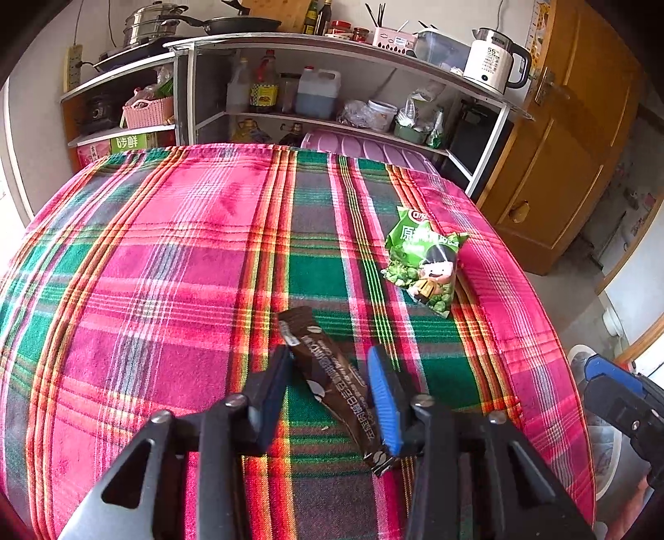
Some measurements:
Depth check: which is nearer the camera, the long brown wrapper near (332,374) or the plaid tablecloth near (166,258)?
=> the long brown wrapper
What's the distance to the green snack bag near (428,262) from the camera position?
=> approximately 6.4 in
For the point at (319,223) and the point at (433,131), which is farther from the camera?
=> the point at (433,131)
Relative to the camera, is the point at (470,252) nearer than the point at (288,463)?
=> no
